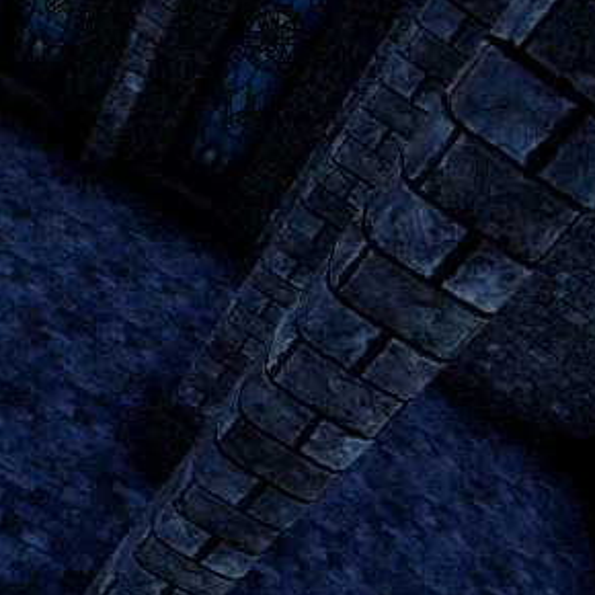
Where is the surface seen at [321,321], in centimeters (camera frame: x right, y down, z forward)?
(7, 9, 222)

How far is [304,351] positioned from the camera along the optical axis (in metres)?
2.28

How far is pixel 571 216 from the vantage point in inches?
78.9

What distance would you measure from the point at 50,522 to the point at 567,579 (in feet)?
23.3

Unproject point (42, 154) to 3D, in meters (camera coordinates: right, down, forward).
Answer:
(-3.94, -2.13, 9.95)

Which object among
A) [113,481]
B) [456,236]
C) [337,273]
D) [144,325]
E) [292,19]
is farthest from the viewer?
[292,19]

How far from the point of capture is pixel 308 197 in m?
5.23

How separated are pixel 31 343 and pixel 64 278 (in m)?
1.40

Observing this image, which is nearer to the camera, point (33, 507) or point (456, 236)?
point (456, 236)

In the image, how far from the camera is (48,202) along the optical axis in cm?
901

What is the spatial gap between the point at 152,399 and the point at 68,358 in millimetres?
1012

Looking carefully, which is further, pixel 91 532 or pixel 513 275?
pixel 91 532

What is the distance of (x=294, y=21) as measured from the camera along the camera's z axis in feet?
31.6

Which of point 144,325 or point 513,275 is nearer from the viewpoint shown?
point 513,275

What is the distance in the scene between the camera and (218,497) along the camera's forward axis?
2596mm

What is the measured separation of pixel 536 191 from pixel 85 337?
613cm

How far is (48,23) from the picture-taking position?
9.96 meters

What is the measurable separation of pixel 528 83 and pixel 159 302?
720 cm

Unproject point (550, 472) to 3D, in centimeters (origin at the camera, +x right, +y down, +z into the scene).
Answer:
(416, 299, 1119)

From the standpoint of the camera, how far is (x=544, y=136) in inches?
75.3

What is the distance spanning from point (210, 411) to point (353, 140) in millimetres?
2800

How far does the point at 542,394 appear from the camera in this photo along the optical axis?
441 inches

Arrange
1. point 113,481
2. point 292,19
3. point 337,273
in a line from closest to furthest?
point 337,273 < point 113,481 < point 292,19
